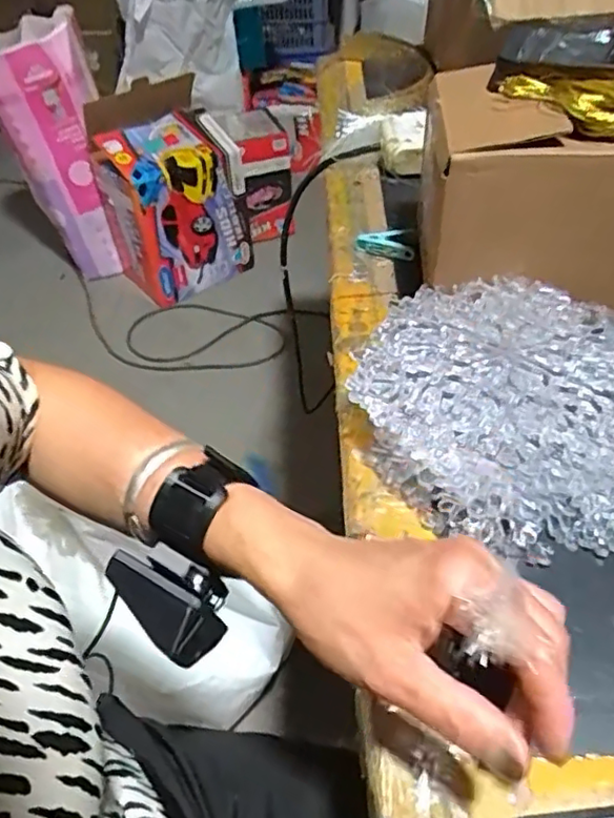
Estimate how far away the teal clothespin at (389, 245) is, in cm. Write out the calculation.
Opposite edges: (355, 242), (416, 245)
Physical size: about 5.3 cm
Size in pixels = sqrt((416 - 355)^2 + (245 - 242)^2) = 61 px
Focal length: about 640 px
Depth = focal length * physical size / size in pixels = 640 * 5.3 / 61 = 55.6 cm
